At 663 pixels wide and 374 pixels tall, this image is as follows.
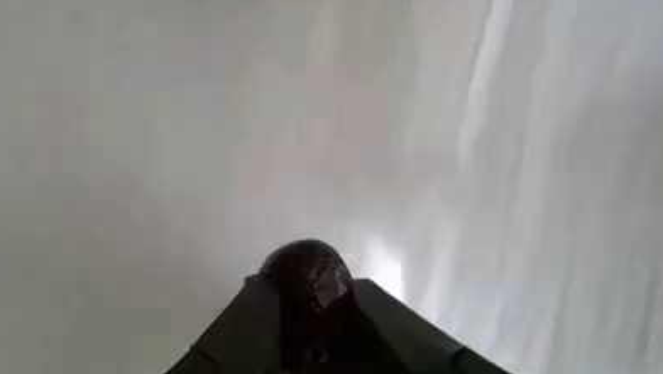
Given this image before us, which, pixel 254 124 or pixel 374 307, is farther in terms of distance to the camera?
pixel 254 124

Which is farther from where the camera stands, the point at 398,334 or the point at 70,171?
the point at 70,171

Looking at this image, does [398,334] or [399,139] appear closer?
[398,334]

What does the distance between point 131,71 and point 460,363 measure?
0.208 m

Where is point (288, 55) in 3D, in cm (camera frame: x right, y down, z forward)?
(-2.0, -6.0, 25.0)

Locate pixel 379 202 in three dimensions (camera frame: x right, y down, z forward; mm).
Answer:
(20, 7, 240)

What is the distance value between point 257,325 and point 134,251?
0.153 meters

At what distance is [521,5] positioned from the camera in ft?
0.910

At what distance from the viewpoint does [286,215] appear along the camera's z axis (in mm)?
231

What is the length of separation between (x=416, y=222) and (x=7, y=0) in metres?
0.209

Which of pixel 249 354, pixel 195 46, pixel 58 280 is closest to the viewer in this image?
pixel 249 354

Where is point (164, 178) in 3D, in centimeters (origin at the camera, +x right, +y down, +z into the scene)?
(-7.1, -0.4, 22.5)

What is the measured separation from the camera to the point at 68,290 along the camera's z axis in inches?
8.13

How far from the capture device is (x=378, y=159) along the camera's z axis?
0.245 meters

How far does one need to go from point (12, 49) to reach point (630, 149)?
28.2cm

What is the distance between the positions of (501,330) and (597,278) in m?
0.050

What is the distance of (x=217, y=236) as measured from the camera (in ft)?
0.733

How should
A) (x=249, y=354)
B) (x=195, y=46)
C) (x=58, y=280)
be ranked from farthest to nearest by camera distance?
(x=195, y=46) > (x=58, y=280) > (x=249, y=354)

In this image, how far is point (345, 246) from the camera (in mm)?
233

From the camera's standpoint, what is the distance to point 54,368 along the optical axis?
19.8 centimetres

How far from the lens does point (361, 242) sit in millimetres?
234

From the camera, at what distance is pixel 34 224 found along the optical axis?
210mm

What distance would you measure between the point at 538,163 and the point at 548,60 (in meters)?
0.051
